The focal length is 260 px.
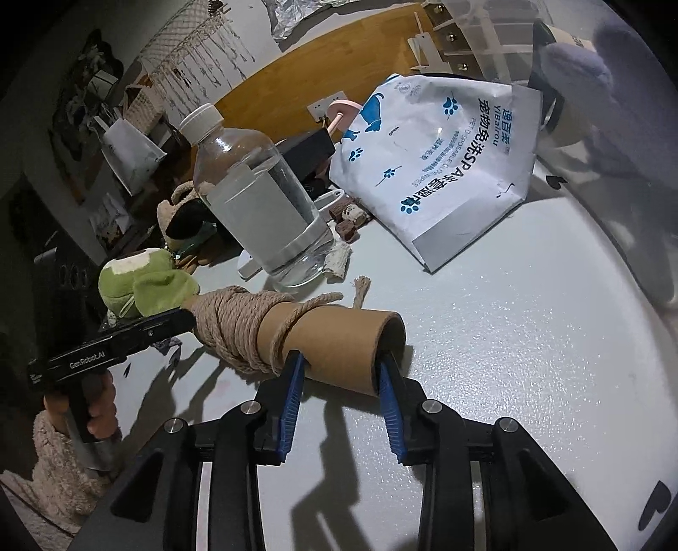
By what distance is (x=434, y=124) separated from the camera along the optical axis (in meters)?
0.220

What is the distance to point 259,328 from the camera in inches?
5.68

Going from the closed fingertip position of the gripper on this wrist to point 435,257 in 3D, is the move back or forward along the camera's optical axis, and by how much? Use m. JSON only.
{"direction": "forward", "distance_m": 0.040}

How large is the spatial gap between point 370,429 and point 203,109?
232 mm

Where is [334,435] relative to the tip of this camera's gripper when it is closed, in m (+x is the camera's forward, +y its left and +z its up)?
(0.002, 0.005, -0.044)

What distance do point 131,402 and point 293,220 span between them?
349 millimetres

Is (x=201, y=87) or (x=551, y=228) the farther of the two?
(x=201, y=87)

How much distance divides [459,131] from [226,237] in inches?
13.02

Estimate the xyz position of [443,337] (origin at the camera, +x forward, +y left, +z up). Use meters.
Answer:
(0.139, -0.058, -0.026)

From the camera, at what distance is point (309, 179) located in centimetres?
32.3

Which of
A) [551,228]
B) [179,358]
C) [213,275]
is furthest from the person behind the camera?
[213,275]

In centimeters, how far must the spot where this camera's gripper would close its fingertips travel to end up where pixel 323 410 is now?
4.0

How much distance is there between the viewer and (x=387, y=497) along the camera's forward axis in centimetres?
9.6

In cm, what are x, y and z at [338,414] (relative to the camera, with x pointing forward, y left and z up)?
(13.9, 0.2, -7.0)

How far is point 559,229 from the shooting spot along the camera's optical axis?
136mm

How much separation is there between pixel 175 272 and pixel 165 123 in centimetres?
122.1

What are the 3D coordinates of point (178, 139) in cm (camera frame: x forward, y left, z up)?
(96.3, 82.6, 77.2)

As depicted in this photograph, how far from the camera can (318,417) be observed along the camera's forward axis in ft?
0.470

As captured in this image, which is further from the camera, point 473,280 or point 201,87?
point 201,87

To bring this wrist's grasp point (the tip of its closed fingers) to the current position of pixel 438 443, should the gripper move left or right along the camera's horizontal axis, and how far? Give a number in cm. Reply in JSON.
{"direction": "right", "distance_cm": 2.6}

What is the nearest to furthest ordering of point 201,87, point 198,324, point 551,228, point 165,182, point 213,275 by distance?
point 551,228 → point 198,324 → point 213,275 → point 201,87 → point 165,182

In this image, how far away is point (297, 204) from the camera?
191 millimetres

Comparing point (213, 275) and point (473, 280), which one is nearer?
point (473, 280)

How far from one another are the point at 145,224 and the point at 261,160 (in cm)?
165.9

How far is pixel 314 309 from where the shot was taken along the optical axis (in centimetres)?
13.4

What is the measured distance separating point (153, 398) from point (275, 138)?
1.147 m

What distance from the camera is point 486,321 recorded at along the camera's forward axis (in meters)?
0.131
